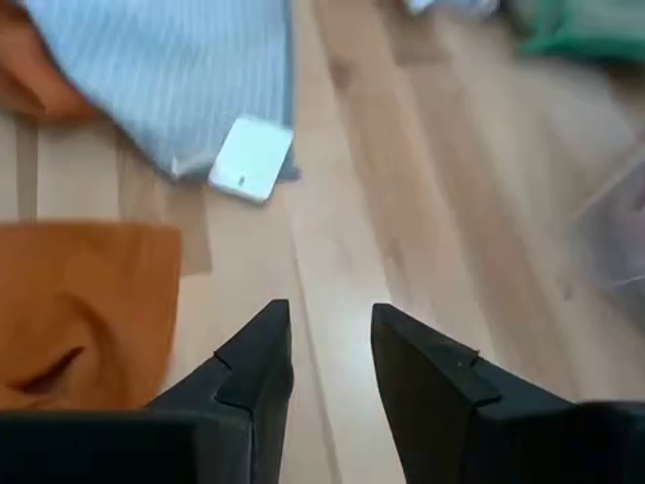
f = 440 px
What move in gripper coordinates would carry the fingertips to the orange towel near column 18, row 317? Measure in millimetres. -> 135 mm to the left; 46 mm down; 78 mm forward
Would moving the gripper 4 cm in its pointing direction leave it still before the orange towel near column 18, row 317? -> Yes
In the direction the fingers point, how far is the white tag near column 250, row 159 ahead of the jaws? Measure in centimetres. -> Approx. 15.0 cm
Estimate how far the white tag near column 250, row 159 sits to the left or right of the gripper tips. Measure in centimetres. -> 3.2 cm to the left
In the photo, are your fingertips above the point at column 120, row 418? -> Yes
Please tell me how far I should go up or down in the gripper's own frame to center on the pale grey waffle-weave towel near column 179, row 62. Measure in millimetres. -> 65 mm up
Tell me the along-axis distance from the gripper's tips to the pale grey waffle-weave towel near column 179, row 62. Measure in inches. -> Approx. 7.0 in
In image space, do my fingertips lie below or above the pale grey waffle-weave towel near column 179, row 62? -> Below
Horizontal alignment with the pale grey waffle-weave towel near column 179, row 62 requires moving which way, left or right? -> Left
